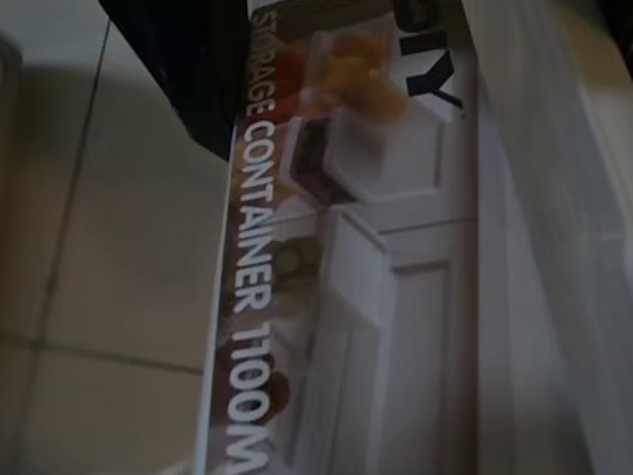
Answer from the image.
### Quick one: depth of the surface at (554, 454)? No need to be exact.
7 cm

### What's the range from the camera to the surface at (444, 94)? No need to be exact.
10 cm

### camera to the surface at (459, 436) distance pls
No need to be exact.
8 cm

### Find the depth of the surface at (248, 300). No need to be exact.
8 cm

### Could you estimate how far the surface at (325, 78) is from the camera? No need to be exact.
10 cm

